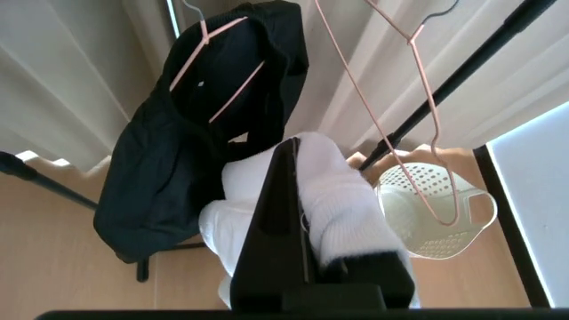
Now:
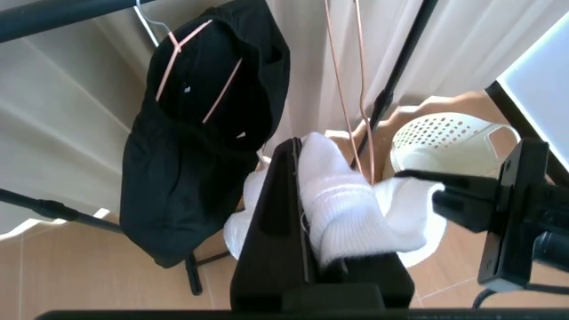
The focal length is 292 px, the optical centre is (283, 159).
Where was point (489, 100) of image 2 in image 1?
[474, 161]
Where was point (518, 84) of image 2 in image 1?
[505, 155]
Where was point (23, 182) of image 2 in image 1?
out of view
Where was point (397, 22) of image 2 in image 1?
[418, 69]
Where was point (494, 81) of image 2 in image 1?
[484, 144]
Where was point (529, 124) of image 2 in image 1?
[505, 195]
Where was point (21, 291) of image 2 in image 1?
out of view
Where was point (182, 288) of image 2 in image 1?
[129, 272]
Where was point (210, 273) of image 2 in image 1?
[161, 259]
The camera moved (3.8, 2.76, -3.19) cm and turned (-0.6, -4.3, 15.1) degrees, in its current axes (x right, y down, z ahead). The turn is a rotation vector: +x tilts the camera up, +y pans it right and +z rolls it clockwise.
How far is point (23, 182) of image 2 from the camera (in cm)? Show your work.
Match in image 1: out of view, so can't triangulate
Estimated depth: about 101.8 cm
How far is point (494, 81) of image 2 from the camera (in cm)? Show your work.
Match in image 1: (484, 144)
Lens distortion: small
Without the rotation = (484, 144) rotated by (0.6, 4.3, -15.1) degrees = (506, 82)
Disparity in x = 506 - 494 = 12 px
Pixels from centre = 506 - 283 = 223 px
Depth = (focal length * move right - pixels from centre * move ahead) / disparity = (292 * 3.8 - 223 * (-3.19)) / 12 = (1109.6 - (-711.37)) / 12 = 1820.97 / 12 = 151.7 cm
